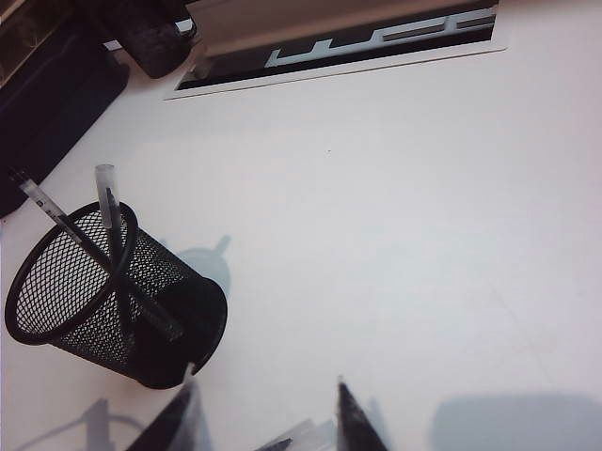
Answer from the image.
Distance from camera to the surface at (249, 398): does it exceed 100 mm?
yes
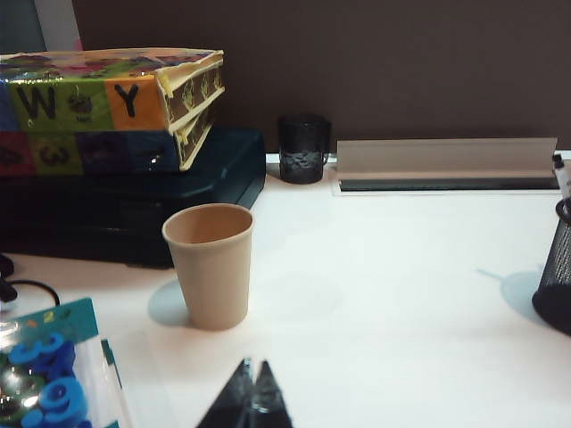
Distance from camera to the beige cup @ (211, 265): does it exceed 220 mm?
yes
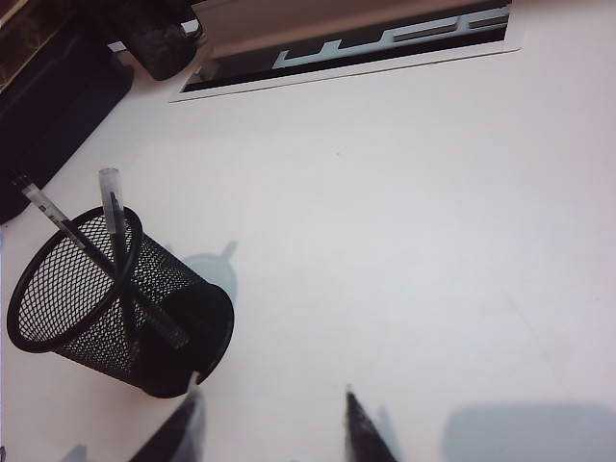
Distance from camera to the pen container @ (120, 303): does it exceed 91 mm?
yes
